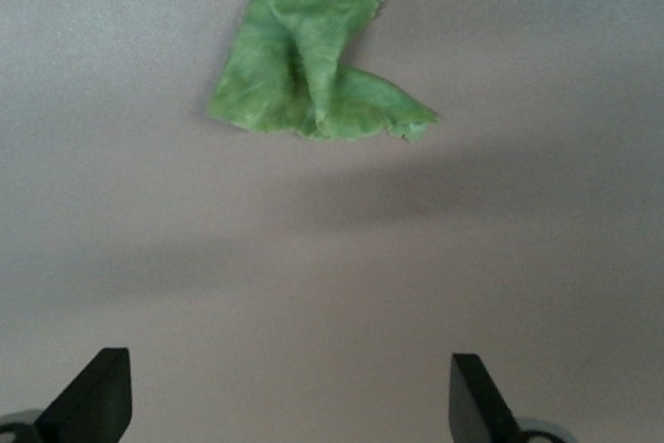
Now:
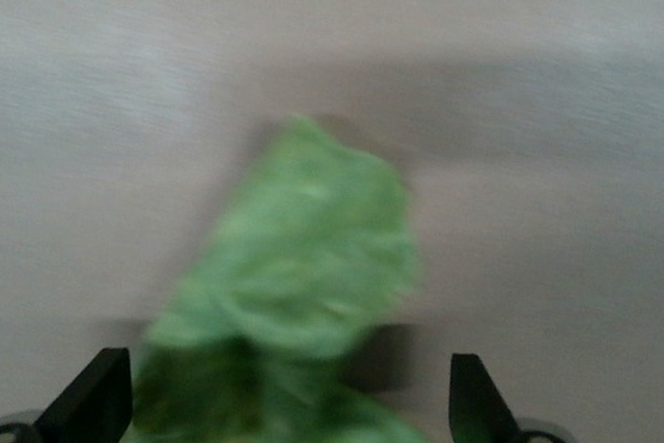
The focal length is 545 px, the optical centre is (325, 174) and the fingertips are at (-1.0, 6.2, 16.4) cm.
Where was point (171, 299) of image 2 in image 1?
[246, 16]
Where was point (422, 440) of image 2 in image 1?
[406, 93]
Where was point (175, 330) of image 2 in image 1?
[249, 32]
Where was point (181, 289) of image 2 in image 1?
[251, 10]
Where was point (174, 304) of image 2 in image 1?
[247, 19]
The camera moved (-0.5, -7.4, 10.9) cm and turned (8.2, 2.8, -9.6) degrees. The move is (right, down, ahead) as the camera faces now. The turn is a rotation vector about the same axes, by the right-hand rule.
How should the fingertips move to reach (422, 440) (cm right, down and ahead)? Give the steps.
In image 1: (406, 93)
Lens distortion: small
Corrected for the turn = (406, 93) rotated by (-8.2, -2.8, 9.6) degrees = (384, 184)
Parallax in y = 184 - 440 = -256 px
Pixels from centre = 184 - 174 = 10 px
Depth = (focal length × move down - pixels from centre × move ahead) / parallax = (545 × (-7.4) - 10 × 10.9) / (-256) = (-4033 - 109) / (-256) = -4142 / (-256) = 16.2 cm
Right of the camera = (x - centre x) × depth / focal length = (422 - 325) × 16.2 / 545 = 2.9 cm
Down from the camera = (y - centre y) × depth / focal length = (440 - 174) × 16.2 / 545 = 7.9 cm
From the fingertips = (right, down, depth) - fingertips = (2.9, 7.9, 16.2) - (-1.0, 6.2, 16.4) = (3.9, 1.7, -0.2) cm
Would closing now pinch that exact spot? no
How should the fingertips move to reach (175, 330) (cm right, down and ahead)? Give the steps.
In image 1: (249, 32)
Lens distortion: small
Corrected for the turn = (249, 32) rotated by (-8.2, -2.8, 9.6) degrees = (242, 99)
Parallax in y = 99 - 330 = -231 px
Pixels from centre = 99 - 174 = -75 px
Depth = (focal length × move down - pixels from centre × move ahead) / parallax = (545 × (-7.4) - (-75) × 10.9) / (-231) = (-4033 - (-817.5)) / (-231) = -3215.5 / (-231) = 13.9 cm
Right of the camera = (x - centre x) × depth / focal length = (175 - 325) × 13.9 / 545 = -3.8 cm
Down from the camera = (y - centre y) × depth / focal length = (330 - 174) × 13.9 / 545 = 4.0 cm
From the fingertips = (right, down, depth) - fingertips = (-3.8, 4.0, 13.9) - (-1.0, 6.2, 16.4) = (-2.8, -2.2, -2.5) cm
Would closing now pinch that exact spot? no
